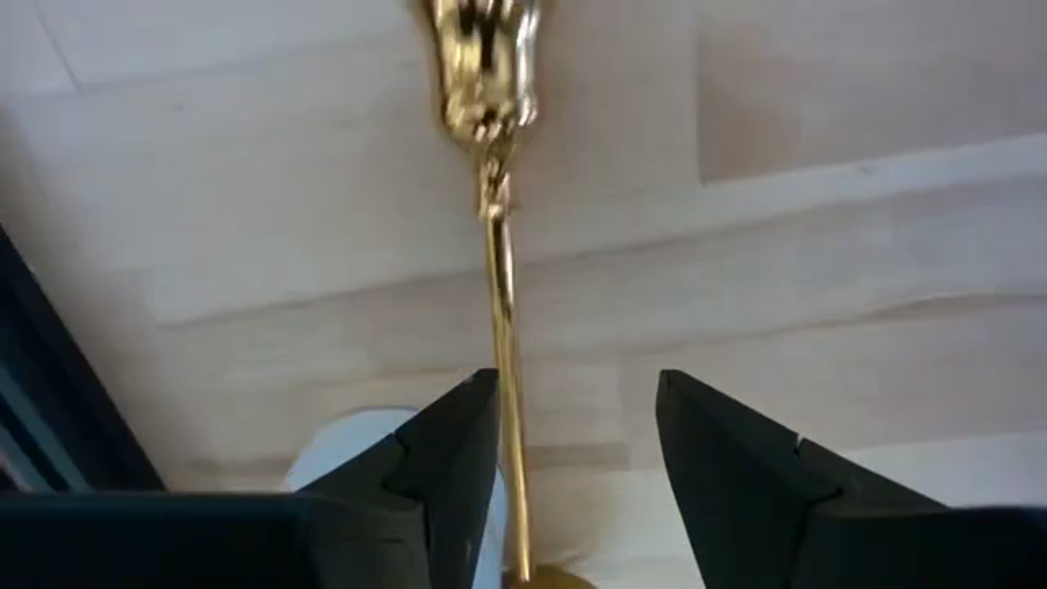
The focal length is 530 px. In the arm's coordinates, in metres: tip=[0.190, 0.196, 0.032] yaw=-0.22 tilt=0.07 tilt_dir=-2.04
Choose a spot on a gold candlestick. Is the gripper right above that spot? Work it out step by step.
Gold candlestick: at (481, 30)
Spot straight below the gripper: (567, 306)
Gap right in the picture ≈ -0.020 m
Gap up in the picture ≈ 0.069 m
Picture right, in the arm's axes = (cos(yaw), sin(yaw)) = (cos(-0.22), sin(-0.22)) = (0.976, -0.218)
Picture up, in the arm's axes = (-sin(yaw), cos(yaw)) = (0.218, 0.976)
Move = gap right * picture right + gap up * picture up = -0.020 * (0.976, -0.218) + 0.069 * (0.218, 0.976) = (-0.004, 0.072) m
Target = tip + move = (0.190, 0.196) + (-0.004, 0.072) = (0.186, 0.268) m
Length of the move = sqrt((-0.004)^2 + 0.072^2) = 0.072 m
Lined up (within 0.02 m)? 0.072 >= 0.02, so no
